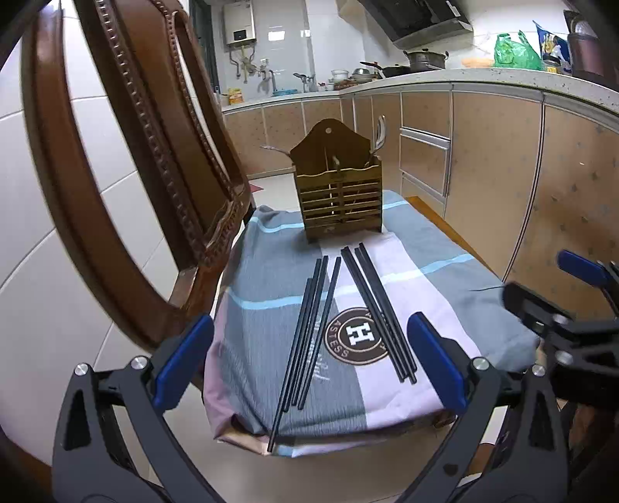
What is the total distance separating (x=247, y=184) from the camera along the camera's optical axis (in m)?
0.483

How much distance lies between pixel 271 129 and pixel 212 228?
2.089 m

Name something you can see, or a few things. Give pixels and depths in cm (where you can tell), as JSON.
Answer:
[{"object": "fork", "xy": [276, 149]}, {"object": "round brown badge", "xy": [354, 336], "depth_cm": 25.0}, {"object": "wooden utensil holder", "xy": [339, 204], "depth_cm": 39.2}, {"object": "green bag", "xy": [513, 52]}, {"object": "spoon", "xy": [379, 132]}]

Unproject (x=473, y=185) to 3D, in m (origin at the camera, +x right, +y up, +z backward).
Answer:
(0.572, 0.210, -0.672)

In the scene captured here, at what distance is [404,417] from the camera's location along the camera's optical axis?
16.0 cm

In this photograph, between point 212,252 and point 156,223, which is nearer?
point 212,252

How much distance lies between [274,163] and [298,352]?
2265 mm

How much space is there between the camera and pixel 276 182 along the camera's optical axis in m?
2.143

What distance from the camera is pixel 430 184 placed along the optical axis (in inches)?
36.80

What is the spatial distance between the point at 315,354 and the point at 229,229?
218 mm

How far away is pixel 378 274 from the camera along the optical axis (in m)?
0.328

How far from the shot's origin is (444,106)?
0.688m

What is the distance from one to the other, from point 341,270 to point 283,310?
0.107 metres

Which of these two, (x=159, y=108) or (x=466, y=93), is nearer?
(x=159, y=108)

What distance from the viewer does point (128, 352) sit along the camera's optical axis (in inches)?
19.37

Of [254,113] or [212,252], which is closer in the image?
[212,252]

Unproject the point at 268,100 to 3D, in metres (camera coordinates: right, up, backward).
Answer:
(-0.390, 1.359, -1.899)

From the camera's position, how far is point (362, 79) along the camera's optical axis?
174.2cm
